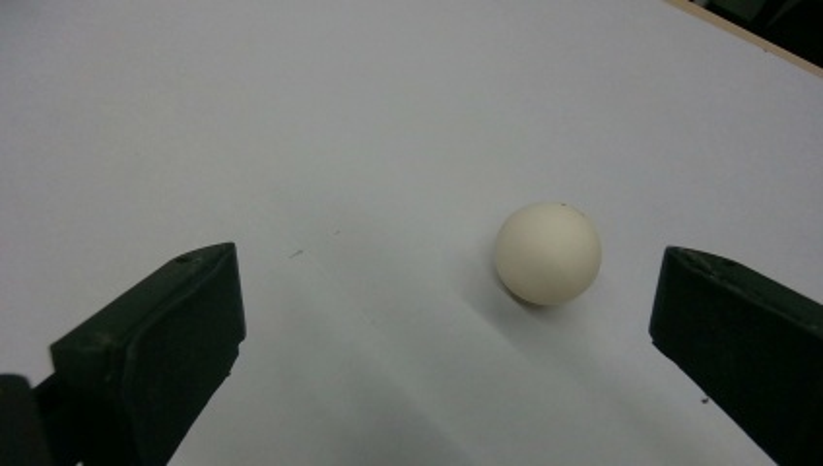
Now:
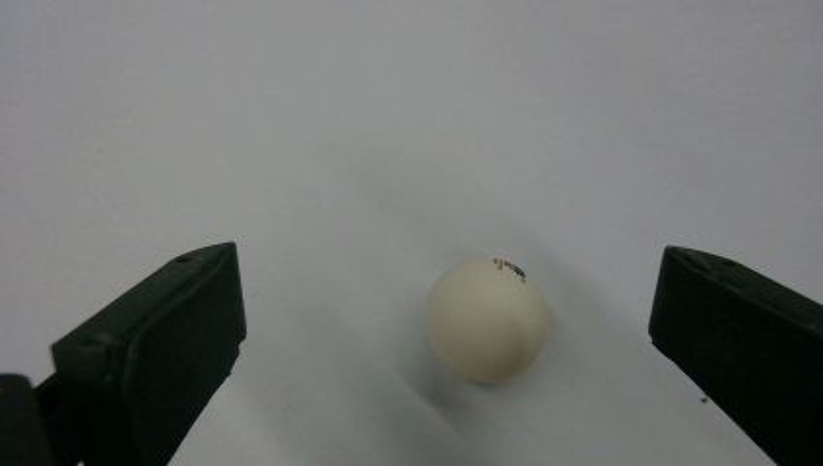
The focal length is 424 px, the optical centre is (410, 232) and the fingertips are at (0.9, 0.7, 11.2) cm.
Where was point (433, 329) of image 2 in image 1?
[503, 255]
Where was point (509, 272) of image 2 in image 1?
[570, 208]
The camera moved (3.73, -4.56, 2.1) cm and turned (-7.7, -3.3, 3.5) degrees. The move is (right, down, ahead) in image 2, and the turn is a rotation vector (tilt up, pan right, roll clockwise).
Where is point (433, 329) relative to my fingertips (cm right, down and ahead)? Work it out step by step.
In image 1: (503, 255)
Lens distortion: small
With the camera's turn undone = (503, 255) rotated by (7.7, 3.3, -3.5) degrees = (529, 191)
Shift in y = 191 − 329 = -138 px
Pixels from centre = 191 − 232 = -41 px
Depth = (focal length × move down − pixels from centre × move ahead) / shift = (424 × (-4.56) − (-41) × 2.1) / (-138) = (-1933.44 − (-86.1)) / (-138) = -1847.34 / (-138) = 13.4 cm
Right of the camera = (x − centre x) × depth / focal length = (433 − 410) × 13.4 / 424 = 0.7 cm
Down from the camera = (y − centre y) × depth / focal length = (329 − 232) × 13.4 / 424 = 3.1 cm
From the fingertips = (right, down, depth) − fingertips = (0.7, 3.1, 13.4) − (0.9, 0.7, 11.2) = (-0.2, 2.4, 2.2) cm
If I closed now, would that point be between the fingertips? no
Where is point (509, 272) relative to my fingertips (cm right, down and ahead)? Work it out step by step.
In image 1: (570, 208)
Lens distortion: small
With the camera's turn undone = (570, 208) rotated by (7.7, 3.3, -3.5) degrees = (598, 138)
Shift in y = 138 − 272 = -134 px
Pixels from centre = 138 − 232 = -94 px
Depth = (focal length × move down − pixels from centre × move ahead) / shift = (424 × (-4.56) − (-94) × 2.1) / (-134) = (-1933.44 − (-197.4)) / (-134) = -1736.04 / (-134) = 13.0 cm
Right of the camera = (x − centre x) × depth / focal length = (509 − 410) × 13.0 / 424 = 3.0 cm
Down from the camera = (y − centre y) × depth / focal length = (272 − 232) × 13.0 / 424 = 1.2 cm
From the fingertips = (right, down, depth) − fingertips = (3.0, 1.2, 13.0) − (0.9, 0.7, 11.2) = (2.1, 0.5, 1.8) cm
If I closed now, would that point be between the fingertips? maybe
